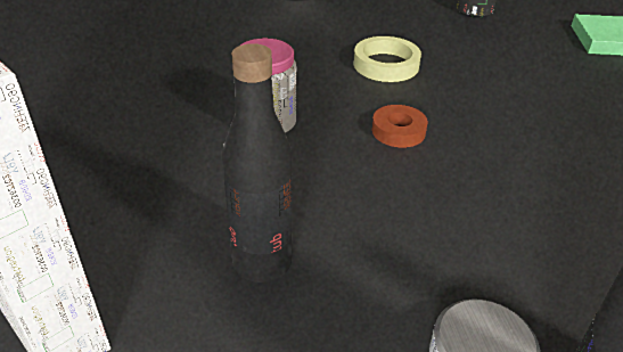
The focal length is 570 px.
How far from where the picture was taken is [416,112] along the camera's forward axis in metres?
0.75

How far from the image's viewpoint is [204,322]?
0.52 m

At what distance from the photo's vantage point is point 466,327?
47.6 centimetres

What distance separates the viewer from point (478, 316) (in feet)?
1.59

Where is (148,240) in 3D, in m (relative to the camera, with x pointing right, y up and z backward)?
(-0.169, -0.067, -0.590)

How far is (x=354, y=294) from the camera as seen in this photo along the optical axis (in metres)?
0.54

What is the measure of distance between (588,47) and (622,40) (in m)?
0.05

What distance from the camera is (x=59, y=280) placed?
0.41m

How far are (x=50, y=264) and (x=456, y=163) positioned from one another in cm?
47.6

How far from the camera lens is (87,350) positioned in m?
0.47

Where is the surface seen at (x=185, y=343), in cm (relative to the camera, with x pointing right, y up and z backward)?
(-11.0, -14.6, -49.9)

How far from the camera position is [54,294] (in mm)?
418

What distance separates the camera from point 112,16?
100.2cm

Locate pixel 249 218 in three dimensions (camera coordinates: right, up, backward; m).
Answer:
(-0.054, -0.037, -0.497)
